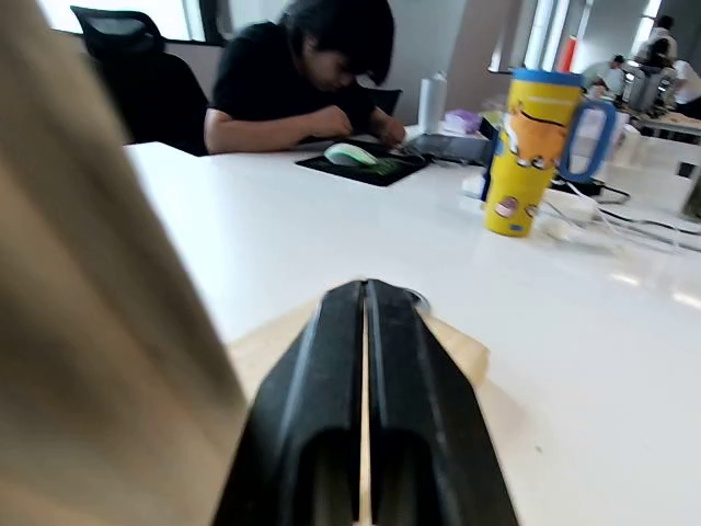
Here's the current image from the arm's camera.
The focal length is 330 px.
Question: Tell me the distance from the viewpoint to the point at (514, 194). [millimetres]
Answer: 465 millimetres

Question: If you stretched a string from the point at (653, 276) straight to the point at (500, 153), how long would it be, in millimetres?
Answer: 249 millimetres

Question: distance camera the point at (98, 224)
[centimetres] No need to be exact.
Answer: 7 centimetres

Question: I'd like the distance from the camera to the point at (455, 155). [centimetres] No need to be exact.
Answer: 89 centimetres

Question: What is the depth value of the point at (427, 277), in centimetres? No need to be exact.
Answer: 38 centimetres

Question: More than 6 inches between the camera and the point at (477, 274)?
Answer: yes

